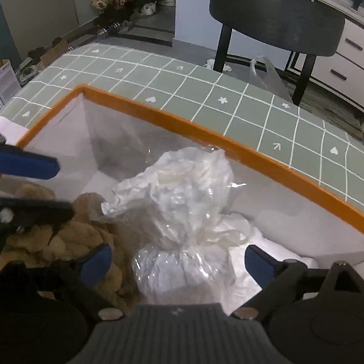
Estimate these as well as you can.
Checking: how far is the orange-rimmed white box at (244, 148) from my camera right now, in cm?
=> 14.2 centimeters
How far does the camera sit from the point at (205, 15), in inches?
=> 54.7 inches
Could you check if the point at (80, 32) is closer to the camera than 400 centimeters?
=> yes
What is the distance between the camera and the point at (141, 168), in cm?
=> 22.0 centimeters
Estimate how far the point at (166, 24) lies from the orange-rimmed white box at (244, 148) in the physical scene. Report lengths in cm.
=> 253.8 centimeters
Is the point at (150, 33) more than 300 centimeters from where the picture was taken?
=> no
